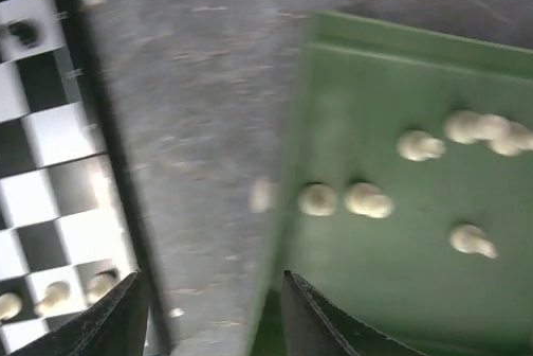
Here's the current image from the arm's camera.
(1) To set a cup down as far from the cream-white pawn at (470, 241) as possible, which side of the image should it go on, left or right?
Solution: Left.
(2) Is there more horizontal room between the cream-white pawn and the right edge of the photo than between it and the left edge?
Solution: No.
